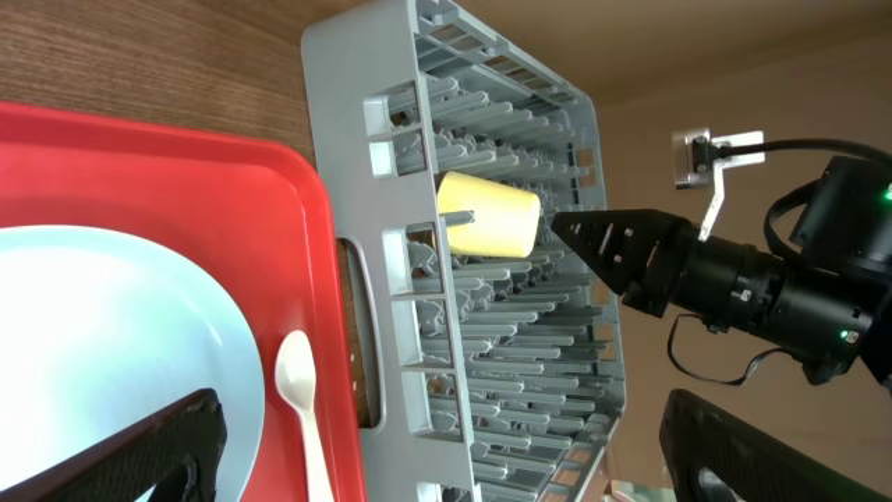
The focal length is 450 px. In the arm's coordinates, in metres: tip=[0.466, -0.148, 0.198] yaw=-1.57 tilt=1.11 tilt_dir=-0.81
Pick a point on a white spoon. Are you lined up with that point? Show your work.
White spoon: pixel (296, 368)
Going straight down, the gripper lands at: (82, 371)
Offset right in the picture ≈ 0.119 m
Offset up in the picture ≈ -0.002 m
Picture right, in the arm's axes = (cos(yaw), sin(yaw)) = (cos(-1.57), sin(-1.57)) = (0.001, -1.000)
Picture up, in the arm's axes = (-sin(yaw), cos(yaw)) = (1.000, 0.001)
Move = offset right × picture right + offset up × picture up = 0.119 × (0.001, -1.000) + (-0.002) × (1.000, 0.001) = (-0.002, -0.119) m
Target = tip + move = (0.466, -0.148) + (-0.002, -0.119) = (0.464, -0.267) m
Length of the move = √((-0.002)² + (-0.119)²) = 0.119 m
Lined up (within 0.02 m)? 0.119 ≥ 0.02, so no
